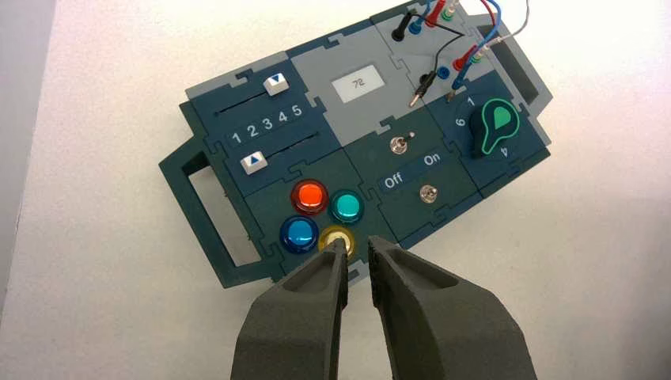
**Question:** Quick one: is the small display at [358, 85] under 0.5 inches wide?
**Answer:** no

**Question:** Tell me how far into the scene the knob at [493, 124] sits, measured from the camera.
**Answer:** 12.9 inches

